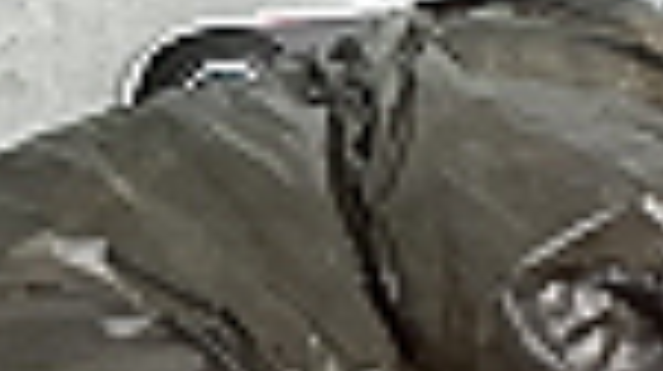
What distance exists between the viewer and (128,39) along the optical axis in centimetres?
73.4

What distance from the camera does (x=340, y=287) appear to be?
130mm

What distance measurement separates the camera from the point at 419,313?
0.124m

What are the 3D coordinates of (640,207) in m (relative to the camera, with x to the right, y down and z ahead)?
(0.046, 0.003, 0.114)

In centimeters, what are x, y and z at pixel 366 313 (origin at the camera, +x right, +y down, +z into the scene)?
(0.6, 2.0, 12.8)

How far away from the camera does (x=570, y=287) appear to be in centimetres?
11.3

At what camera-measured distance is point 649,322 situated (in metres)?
0.111

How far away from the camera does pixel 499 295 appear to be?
0.377 ft

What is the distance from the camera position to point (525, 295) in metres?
0.114

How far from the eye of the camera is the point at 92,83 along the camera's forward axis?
0.728 meters

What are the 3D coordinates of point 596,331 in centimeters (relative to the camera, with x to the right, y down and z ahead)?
(3.7, 2.1, 11.1)

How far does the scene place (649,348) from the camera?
109mm

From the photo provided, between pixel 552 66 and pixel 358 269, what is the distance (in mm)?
56
